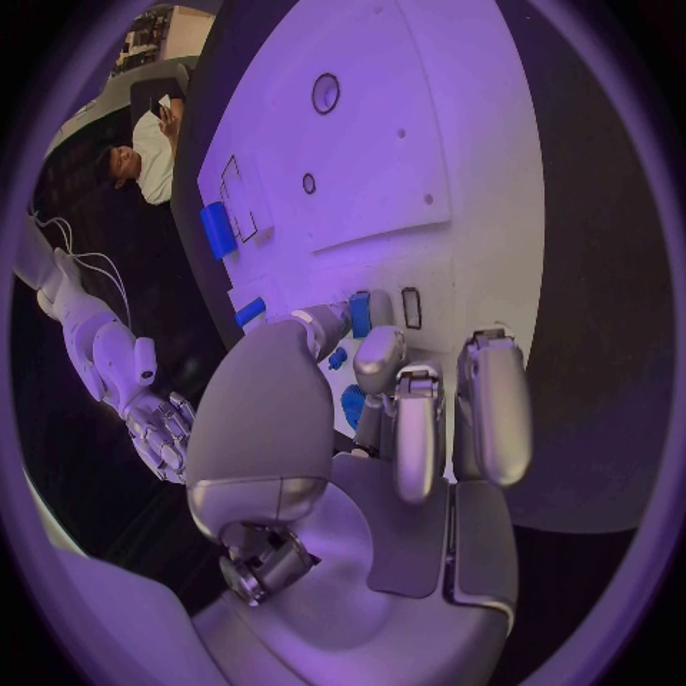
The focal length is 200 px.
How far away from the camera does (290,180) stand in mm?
128

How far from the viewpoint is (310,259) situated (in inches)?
6.42

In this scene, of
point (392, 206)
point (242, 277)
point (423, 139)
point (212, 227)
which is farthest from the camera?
point (242, 277)

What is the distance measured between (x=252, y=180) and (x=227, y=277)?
203 millimetres

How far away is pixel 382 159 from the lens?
87 mm

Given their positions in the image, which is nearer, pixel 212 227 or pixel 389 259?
pixel 389 259

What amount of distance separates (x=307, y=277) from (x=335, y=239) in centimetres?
5.5

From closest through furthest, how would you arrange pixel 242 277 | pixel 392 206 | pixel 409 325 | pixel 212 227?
pixel 392 206 < pixel 409 325 < pixel 212 227 < pixel 242 277

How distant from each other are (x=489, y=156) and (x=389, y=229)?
0.06m

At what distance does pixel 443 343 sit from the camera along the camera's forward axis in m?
0.12

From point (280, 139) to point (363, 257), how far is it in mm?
104

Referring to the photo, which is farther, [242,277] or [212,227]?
[242,277]

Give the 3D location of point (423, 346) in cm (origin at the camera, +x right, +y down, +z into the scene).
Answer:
(5.4, 0.2, 13.1)

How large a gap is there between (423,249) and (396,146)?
50 millimetres

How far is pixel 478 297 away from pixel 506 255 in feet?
0.09

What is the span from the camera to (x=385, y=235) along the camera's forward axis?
0.379 feet

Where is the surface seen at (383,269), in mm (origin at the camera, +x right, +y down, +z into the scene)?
(24, -38, 121)

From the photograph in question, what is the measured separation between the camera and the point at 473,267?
0.09 metres

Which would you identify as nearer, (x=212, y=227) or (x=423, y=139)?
(x=423, y=139)

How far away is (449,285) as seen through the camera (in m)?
0.10

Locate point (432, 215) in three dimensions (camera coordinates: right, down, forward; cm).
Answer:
(4.4, -5.4, 8.8)

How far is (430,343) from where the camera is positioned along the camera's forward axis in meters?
0.13

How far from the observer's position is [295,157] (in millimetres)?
117
